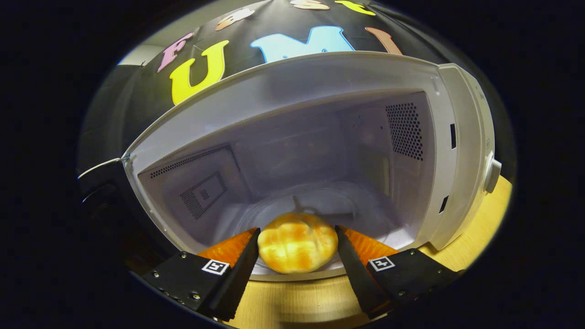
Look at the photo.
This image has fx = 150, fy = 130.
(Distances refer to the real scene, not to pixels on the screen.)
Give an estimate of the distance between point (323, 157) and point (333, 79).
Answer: 0.246 metres
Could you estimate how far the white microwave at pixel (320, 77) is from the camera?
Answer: 0.068 metres
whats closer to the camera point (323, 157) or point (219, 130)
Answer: point (219, 130)
